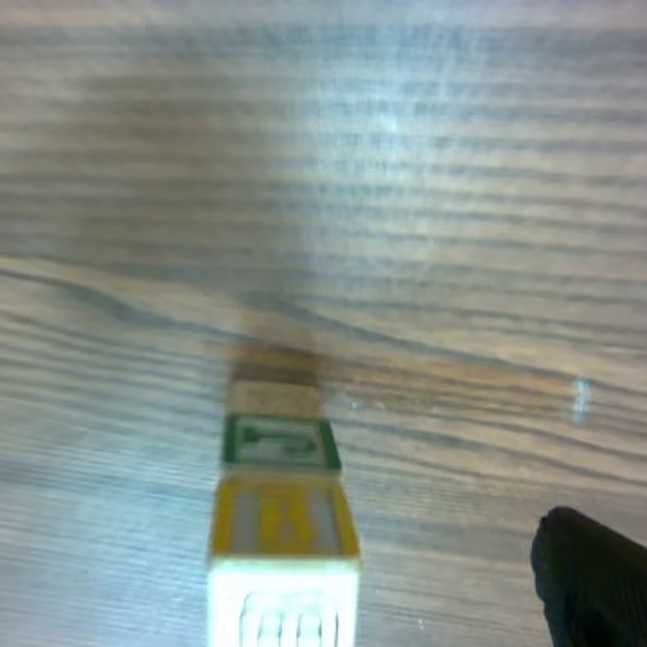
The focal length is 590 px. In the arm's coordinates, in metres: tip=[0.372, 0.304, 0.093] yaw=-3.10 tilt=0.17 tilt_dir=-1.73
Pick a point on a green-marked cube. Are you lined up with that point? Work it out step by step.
Green-marked cube: pixel (274, 443)
Where the gripper would land: (246, 346)
Gap right in the picture ≈ 0.007 m
Gap up in the picture ≈ -0.011 m
Picture right, in the arm's axes = (cos(yaw), sin(yaw)) = (cos(-3.10), sin(-3.10)) = (-0.999, -0.042)
Picture up, in the arm's axes = (-sin(yaw), cos(yaw)) = (0.042, -0.999)
Move = gap right × picture right + gap up × picture up = 0.007 × (-0.999, -0.042) + (-0.011) × (0.042, -0.999) = (-0.007, 0.011) m
Goal = tip + move = (0.372, 0.304) + (-0.007, 0.011) = (0.365, 0.315) m
Distance to move = √((-0.007)² + 0.011²) = 0.013 m
Lined up (within 0.02 m)? 0.013 < 0.02, so yes
